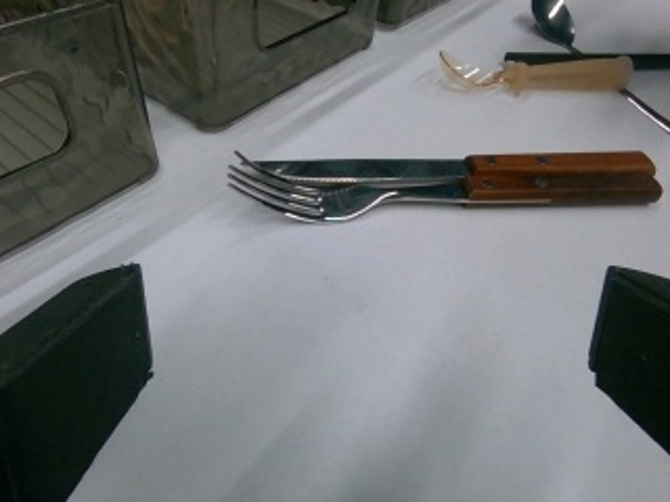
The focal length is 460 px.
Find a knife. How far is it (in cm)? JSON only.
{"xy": [591, 176], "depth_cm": 21.5}
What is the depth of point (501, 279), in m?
0.18
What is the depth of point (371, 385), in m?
0.15
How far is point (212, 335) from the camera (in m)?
0.16
